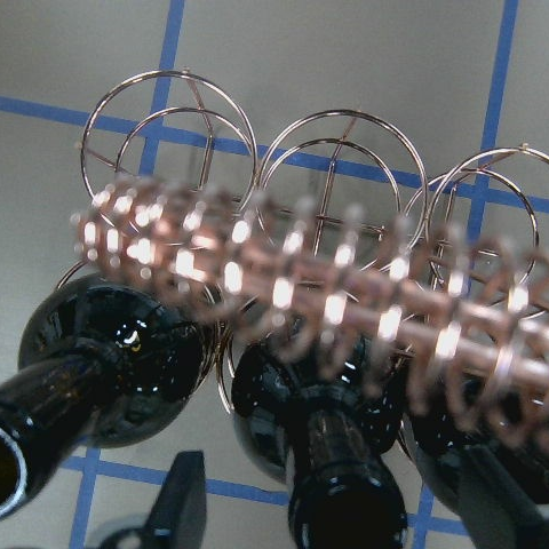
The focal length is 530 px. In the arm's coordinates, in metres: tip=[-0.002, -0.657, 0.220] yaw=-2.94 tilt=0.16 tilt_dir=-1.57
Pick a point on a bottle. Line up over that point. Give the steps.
Bottle: at (113, 359)
Spot straight below the gripper: (330, 470)
Gap right in the image: about -0.073 m
Gap up in the image: about 0.032 m
Image right, in the arm's axes = (cos(yaw), sin(yaw)) = (cos(-2.94), sin(-2.94)) = (-0.980, -0.200)
Image up, in the arm's axes = (-sin(yaw), cos(yaw)) = (0.200, -0.980)
Move = gap right * image right + gap up * image up = -0.073 * (-0.980, -0.200) + 0.032 * (0.200, -0.980) = (0.078, -0.017) m
Target = tip + move = (-0.002, -0.657) + (0.078, -0.017) = (0.076, -0.674) m
Distance to move = sqrt(0.078^2 + (-0.017)^2) = 0.080 m
Lined up before moving (within 0.02 m)? 0.080 >= 0.02, so no
